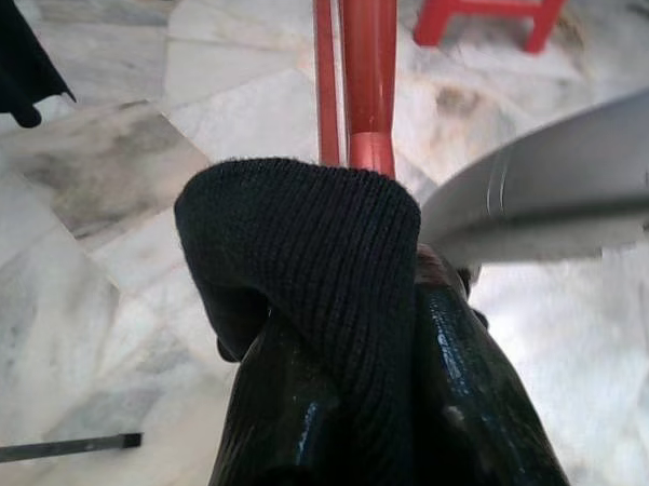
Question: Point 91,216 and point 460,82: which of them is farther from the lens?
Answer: Point 460,82 is the farther one.

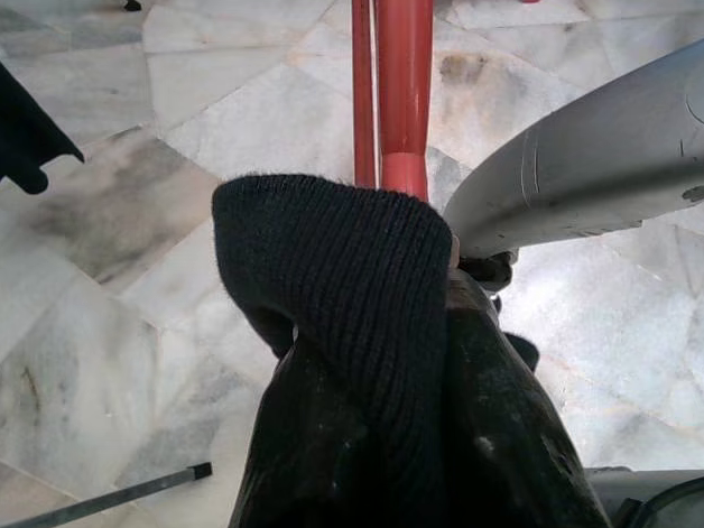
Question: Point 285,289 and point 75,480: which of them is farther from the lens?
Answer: Point 75,480 is the farther one.

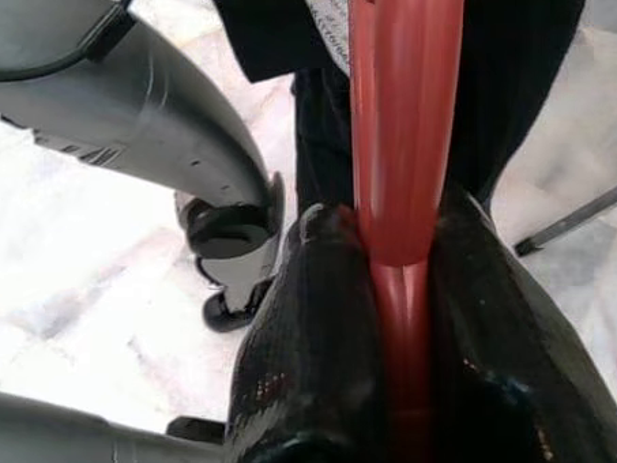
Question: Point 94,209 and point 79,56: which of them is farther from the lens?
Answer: Point 94,209 is the farther one.

